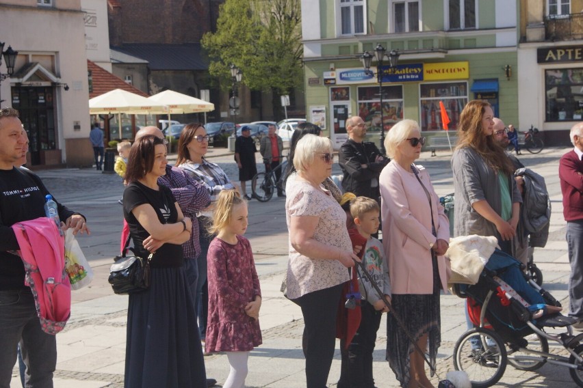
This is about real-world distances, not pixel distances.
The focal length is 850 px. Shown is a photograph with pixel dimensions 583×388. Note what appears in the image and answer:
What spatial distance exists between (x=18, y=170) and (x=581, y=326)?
4.73 metres

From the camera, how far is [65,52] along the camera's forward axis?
107ft

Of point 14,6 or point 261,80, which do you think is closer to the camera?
point 14,6

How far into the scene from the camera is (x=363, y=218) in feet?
18.5

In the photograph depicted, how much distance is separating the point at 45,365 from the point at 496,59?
33.2 meters

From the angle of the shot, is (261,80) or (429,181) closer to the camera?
(429,181)

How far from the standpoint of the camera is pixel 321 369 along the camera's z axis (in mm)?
5355

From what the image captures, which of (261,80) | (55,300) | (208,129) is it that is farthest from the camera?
(261,80)

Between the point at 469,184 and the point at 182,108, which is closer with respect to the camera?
the point at 469,184

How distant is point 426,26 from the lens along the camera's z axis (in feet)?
119

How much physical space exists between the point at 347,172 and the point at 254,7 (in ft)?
161

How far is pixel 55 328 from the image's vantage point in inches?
181

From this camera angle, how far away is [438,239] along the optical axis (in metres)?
5.61

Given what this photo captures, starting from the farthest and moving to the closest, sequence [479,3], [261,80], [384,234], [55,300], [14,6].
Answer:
1. [261,80]
2. [479,3]
3. [14,6]
4. [384,234]
5. [55,300]

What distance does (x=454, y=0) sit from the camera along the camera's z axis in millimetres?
36219

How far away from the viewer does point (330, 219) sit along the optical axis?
17.3 feet

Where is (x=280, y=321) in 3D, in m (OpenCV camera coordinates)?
(-0.10, 1.22, 8.16)

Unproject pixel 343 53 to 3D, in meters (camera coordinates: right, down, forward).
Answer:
(2.33, -6.25, 37.81)

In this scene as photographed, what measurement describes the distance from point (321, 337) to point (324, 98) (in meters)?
33.6

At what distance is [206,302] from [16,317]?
9.27 feet

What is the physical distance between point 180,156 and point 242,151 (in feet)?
41.3

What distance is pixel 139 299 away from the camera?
495cm

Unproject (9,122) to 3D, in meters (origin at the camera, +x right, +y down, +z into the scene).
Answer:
(-1.56, -0.40, 4.71)
